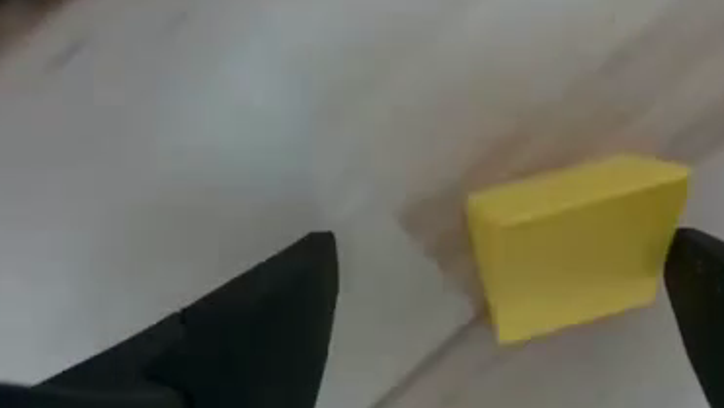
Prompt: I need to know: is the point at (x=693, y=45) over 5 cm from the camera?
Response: Yep.

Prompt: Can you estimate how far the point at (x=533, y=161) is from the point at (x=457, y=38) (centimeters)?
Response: Best guess: 2.6 cm.

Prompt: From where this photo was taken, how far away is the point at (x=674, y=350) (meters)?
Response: 0.115 m.

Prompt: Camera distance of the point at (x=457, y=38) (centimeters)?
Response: About 10.7 cm from the camera.

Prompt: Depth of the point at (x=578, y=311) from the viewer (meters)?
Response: 0.104 m, roughly.

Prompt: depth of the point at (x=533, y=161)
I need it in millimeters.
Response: Close to 110 mm.

